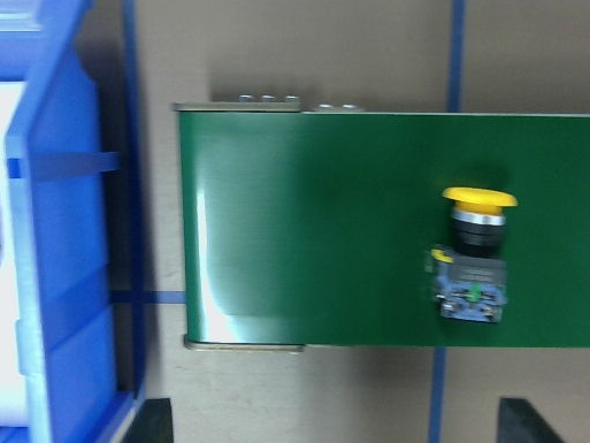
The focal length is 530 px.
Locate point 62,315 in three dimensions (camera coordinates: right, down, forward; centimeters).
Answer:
(-14.3, 5.8, 33.0)

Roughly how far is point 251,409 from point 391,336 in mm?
150

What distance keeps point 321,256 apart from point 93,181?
6.70 inches

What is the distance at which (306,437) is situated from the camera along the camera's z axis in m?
0.437

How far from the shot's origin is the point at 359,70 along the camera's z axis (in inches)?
15.40

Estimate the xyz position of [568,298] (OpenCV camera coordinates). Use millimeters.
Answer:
(179, 50, 348)

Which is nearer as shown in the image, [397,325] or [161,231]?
[397,325]

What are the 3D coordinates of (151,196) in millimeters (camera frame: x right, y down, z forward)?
(-110, -19, 408)

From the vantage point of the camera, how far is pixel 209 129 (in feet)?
1.090

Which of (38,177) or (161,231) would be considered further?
(161,231)

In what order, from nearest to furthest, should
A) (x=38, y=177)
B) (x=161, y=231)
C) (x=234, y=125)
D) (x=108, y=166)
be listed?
(x=38, y=177) < (x=234, y=125) < (x=108, y=166) < (x=161, y=231)

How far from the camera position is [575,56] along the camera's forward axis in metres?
0.387

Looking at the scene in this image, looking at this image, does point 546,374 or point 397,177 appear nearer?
point 397,177

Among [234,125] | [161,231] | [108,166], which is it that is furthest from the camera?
[161,231]

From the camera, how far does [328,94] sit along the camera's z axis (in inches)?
15.51

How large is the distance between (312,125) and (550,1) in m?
0.206

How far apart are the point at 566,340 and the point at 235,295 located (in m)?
0.220

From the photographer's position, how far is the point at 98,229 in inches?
15.34

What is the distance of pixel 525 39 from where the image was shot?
38.6 centimetres

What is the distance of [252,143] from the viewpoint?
0.334m

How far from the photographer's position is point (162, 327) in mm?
425

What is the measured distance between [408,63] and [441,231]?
0.131m

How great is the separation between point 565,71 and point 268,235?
0.250 meters
